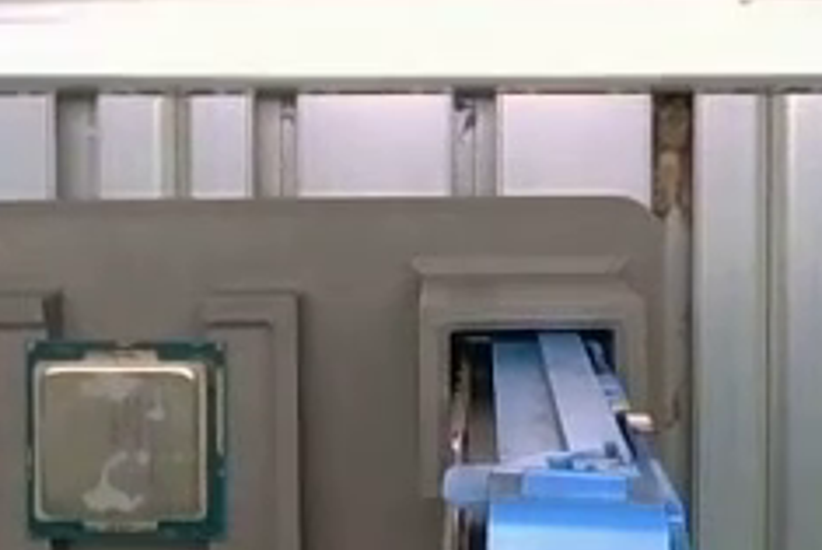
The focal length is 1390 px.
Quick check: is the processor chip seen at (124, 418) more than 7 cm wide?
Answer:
no
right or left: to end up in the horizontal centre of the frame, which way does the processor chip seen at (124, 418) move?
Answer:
right
